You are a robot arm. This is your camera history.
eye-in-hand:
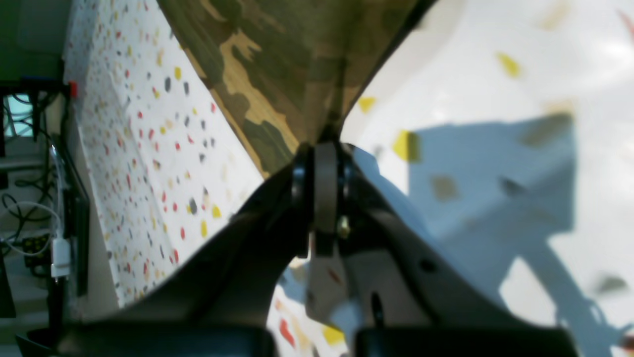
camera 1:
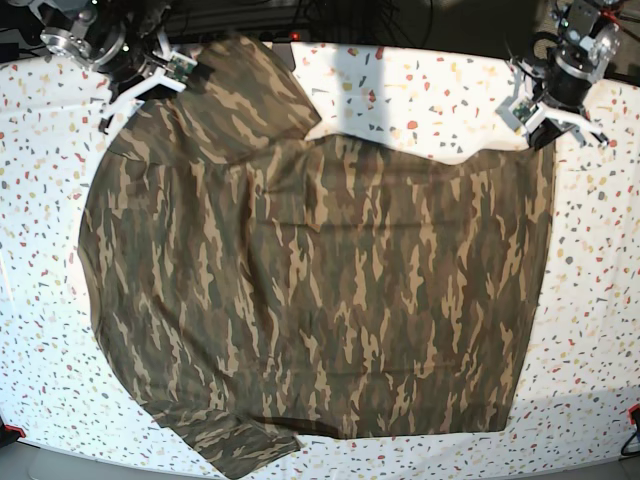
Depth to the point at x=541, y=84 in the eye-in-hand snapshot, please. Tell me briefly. Around 84 mm.
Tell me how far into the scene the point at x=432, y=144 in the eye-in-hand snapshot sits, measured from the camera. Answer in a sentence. Its depth is about 105 mm.
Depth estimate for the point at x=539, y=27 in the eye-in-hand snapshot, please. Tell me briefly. Looks like 82 mm.
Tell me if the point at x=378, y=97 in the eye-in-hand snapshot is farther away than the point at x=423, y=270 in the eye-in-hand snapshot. yes
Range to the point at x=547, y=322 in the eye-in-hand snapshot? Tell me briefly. 90 mm, roughly.
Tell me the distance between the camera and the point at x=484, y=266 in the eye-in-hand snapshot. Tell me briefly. Somewhere near 100 mm.
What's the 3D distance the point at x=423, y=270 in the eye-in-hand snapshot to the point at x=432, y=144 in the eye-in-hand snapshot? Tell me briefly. Approximately 58 mm.
